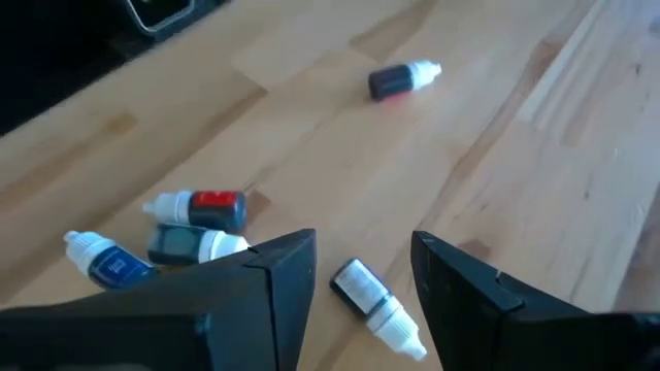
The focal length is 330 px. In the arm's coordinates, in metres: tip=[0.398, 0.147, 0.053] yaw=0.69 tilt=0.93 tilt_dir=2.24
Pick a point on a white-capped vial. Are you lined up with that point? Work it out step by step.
White-capped vial: at (375, 300)
Going straight down, the gripper lands at: (357, 279)
Offset right in the picture ≈ 0.007 m
Offset up in the picture ≈ -0.009 m
Picture right, in the arm's axes = (cos(yaw), sin(yaw)) = (cos(0.69), sin(0.69)) = (0.771, 0.637)
Picture up, in the arm's axes = (-sin(yaw), cos(yaw)) = (-0.637, 0.771)
Move = offset right × picture right + offset up × picture up = 0.007 × (0.771, 0.637) + (-0.009) × (-0.637, 0.771) = (0.011, -0.002) m
Goal = tip + move = (0.398, 0.147) + (0.011, -0.002) = (0.409, 0.145) m
Distance to move = √(0.011² + (-0.002)²) = 0.011 m
Lined up (within 0.02 m)? 0.011 < 0.02, so yes
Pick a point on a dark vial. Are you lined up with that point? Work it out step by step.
Dark vial: at (401, 79)
Going straight down, the gripper lands at: (357, 279)
Offset right in the picture ≈ 0.031 m
Offset up in the picture ≈ 0.126 m
Picture right, in the arm's axes = (cos(yaw), sin(yaw)) = (cos(0.69), sin(0.69)) = (0.771, 0.637)
Picture up, in the arm's axes = (-sin(yaw), cos(yaw)) = (-0.637, 0.771)
Move = offset right × picture right + offset up × picture up = 0.031 × (0.771, 0.637) + 0.126 × (-0.637, 0.771) = (-0.056, 0.117) m
Goal = tip + move = (0.398, 0.147) + (-0.056, 0.117) = (0.342, 0.264) m
Distance to move = √((-0.056)² + 0.117²) = 0.130 m
Lined up (within 0.02 m)? 0.130 ≥ 0.02, so no
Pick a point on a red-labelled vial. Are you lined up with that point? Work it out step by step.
Red-labelled vial: at (202, 207)
Going straight down, the gripper lands at: (357, 279)
Offset right in the picture ≈ -0.073 m
Offset up in the picture ≈ 0.033 m
Picture right, in the arm's axes = (cos(yaw), sin(yaw)) = (cos(0.69), sin(0.69)) = (0.771, 0.637)
Picture up, in the arm's axes = (-sin(yaw), cos(yaw)) = (-0.637, 0.771)
Move = offset right × picture right + offset up × picture up = -0.073 × (0.771, 0.637) + 0.033 × (-0.637, 0.771) = (-0.077, -0.021) m
Goal = tip + move = (0.398, 0.147) + (-0.077, -0.021) = (0.321, 0.126) m
Distance to move = √((-0.077)² + (-0.021)²) = 0.080 m
Lined up (within 0.02 m)? 0.080 ≥ 0.02, so no
